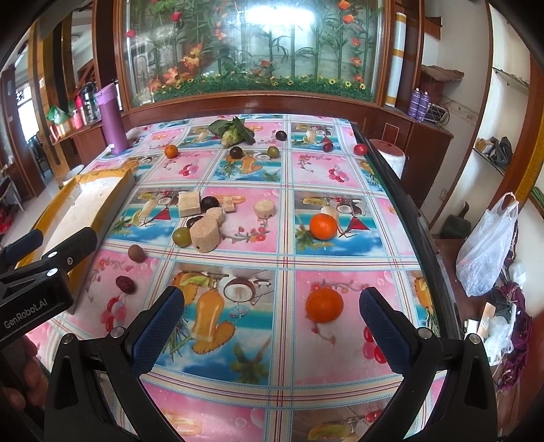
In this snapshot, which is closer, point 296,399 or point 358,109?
point 296,399

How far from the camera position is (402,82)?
99.7cm

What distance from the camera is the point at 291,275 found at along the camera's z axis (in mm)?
223

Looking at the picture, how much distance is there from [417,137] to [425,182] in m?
0.406

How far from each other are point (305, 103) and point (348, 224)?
1.117 m

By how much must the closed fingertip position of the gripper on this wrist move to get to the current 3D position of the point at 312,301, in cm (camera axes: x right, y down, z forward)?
(3.7, 3.0, 4.9)

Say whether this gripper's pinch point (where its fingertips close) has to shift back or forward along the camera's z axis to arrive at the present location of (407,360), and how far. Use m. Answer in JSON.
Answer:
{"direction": "back", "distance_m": 0.077}

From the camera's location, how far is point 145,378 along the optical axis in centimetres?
13.1

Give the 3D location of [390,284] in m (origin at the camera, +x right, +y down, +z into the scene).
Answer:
(0.141, 0.068, 0.210)

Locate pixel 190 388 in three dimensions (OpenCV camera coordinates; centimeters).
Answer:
(-7.0, 14.1, 13.2)

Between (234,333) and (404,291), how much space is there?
196mm

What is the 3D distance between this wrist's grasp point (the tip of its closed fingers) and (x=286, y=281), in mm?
93

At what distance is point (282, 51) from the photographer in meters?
0.951

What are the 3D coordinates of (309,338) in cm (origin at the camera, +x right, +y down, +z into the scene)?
(3.6, 10.4, 17.3)

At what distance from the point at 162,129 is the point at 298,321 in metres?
0.657

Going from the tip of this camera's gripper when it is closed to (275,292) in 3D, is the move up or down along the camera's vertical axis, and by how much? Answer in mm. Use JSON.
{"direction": "down", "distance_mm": 31}

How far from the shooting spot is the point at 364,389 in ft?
0.428

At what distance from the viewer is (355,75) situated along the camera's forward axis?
1.006 metres

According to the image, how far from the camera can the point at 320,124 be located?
0.509 meters

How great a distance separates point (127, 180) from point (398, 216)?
0.476 metres

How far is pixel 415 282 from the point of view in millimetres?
209

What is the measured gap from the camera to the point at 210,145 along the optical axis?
0.461 metres

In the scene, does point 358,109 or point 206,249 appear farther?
point 358,109

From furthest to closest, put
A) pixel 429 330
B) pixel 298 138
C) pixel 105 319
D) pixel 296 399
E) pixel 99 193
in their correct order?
pixel 298 138, pixel 99 193, pixel 105 319, pixel 296 399, pixel 429 330

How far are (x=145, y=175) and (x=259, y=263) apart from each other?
12.63 inches

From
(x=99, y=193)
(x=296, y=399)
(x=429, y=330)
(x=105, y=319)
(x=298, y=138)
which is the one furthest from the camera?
(x=298, y=138)

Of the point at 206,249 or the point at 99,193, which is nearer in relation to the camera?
the point at 206,249
